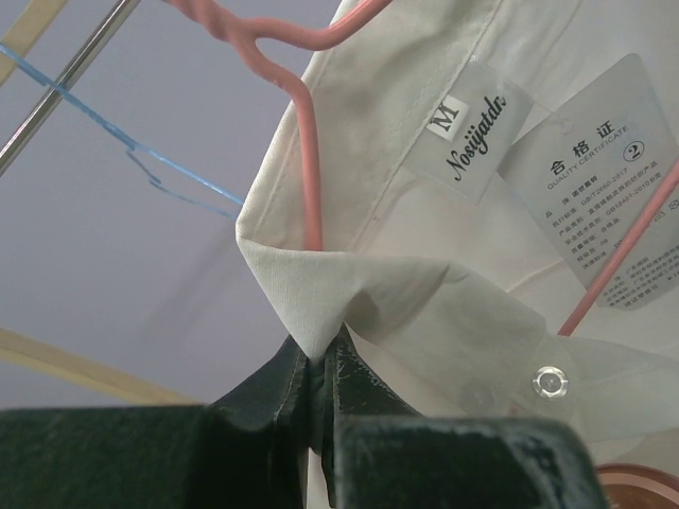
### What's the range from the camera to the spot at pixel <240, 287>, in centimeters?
~69.7 centimeters

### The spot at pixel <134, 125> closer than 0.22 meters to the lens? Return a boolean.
False

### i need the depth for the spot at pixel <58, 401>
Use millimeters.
~691 millimeters

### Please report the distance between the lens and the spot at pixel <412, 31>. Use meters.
~0.118 meters

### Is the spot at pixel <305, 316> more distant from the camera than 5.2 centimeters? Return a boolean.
True

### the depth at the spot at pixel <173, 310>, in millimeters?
~678 millimeters

